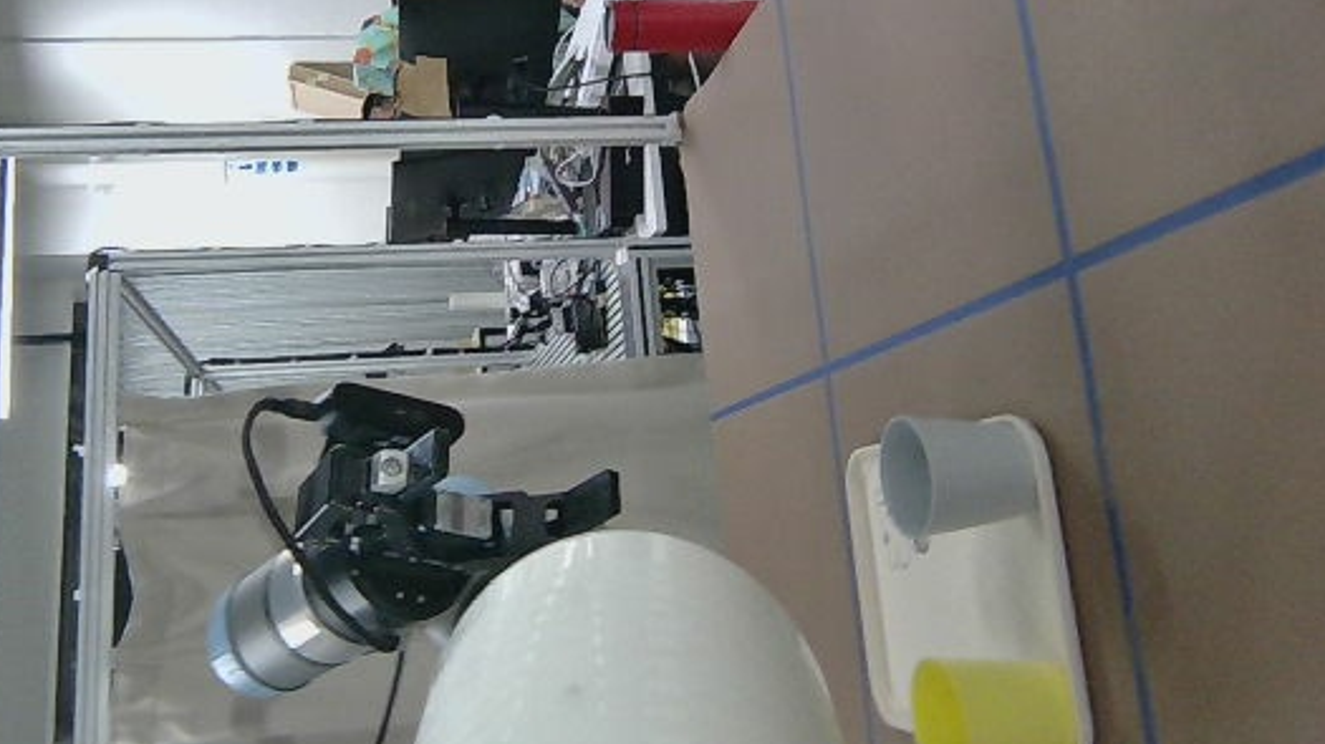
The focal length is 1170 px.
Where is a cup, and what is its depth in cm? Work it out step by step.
Position in the image: (995, 722)
Edge pixels: (914, 725), (1076, 725)
Apparent span = 1076 − 914 = 162 px
True span ≈ 9.4 cm
Depth = focal length × true span ÷ apparent span = 1170 × 9.4 ÷ 162 = 67.9 cm
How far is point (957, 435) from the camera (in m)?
0.73
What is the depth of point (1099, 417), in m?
0.68
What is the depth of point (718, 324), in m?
1.44
